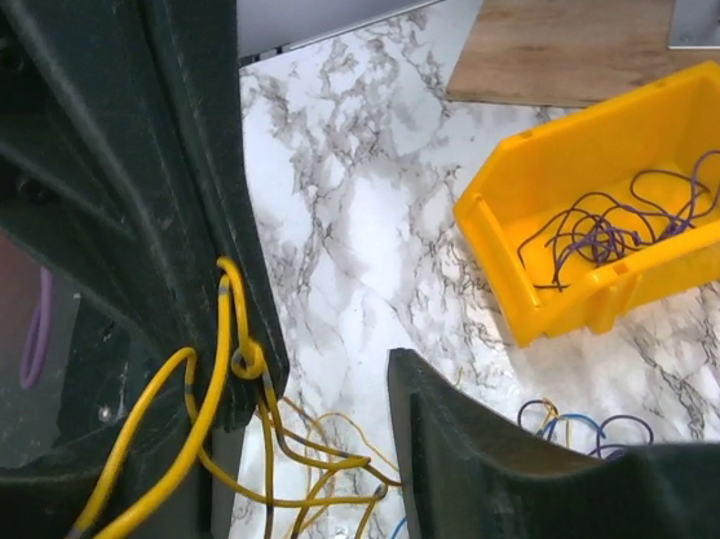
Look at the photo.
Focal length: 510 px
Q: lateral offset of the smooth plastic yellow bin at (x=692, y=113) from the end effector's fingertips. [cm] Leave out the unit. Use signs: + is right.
+24.3
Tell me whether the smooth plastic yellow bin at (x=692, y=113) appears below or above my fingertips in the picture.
above
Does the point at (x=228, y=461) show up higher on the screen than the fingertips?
no
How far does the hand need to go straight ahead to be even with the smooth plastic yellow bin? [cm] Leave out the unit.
22.3
